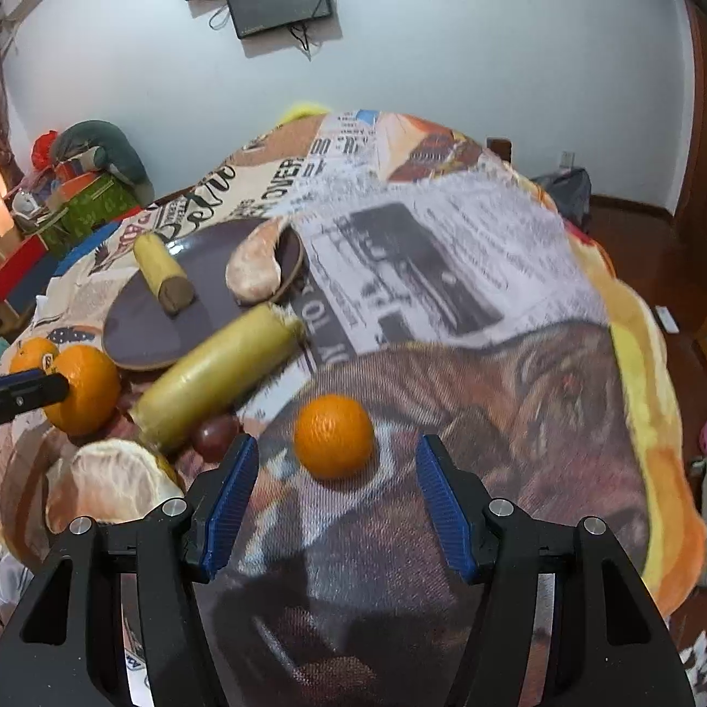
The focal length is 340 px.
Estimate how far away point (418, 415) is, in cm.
16.4
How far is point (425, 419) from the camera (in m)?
0.16
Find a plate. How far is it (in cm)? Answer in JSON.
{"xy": [143, 340], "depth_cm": 24.3}
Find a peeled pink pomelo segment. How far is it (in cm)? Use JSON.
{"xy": [113, 479], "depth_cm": 14.4}
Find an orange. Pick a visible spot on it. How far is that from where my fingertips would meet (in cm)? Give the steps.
Where the fingertips would meet: pixel (337, 453), depth ≈ 12.9 cm
Orange: pixel (334, 435), depth ≈ 13.1 cm
Ahead = object depth - fingertip depth = 13.1 - 12.9 = 0.2 cm
Right of the fingertips ≈ -0.1 cm
Down from the fingertips ≈ -0.7 cm
Distance = sqrt(ahead^2 + right^2 + down^2) = sqrt(0.2^2 + (-0.1)^2 + (-0.7)^2) = 0.7 cm
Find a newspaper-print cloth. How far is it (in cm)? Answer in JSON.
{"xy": [452, 305], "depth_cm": 21.5}
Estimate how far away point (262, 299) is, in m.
0.23
